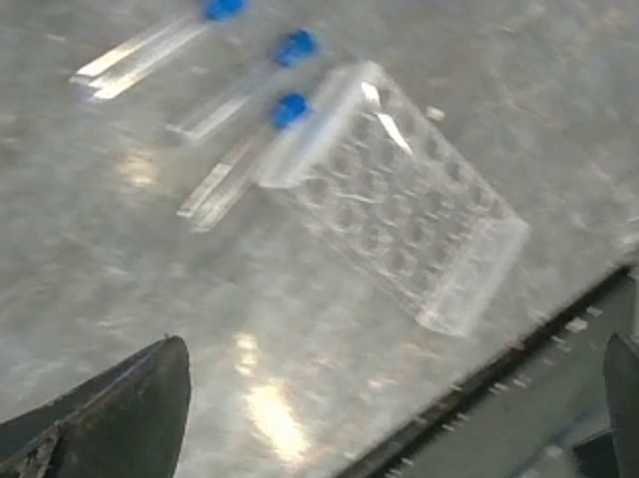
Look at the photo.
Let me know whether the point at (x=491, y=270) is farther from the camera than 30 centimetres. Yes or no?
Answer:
Yes
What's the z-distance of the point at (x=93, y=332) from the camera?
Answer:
About 14.2 inches
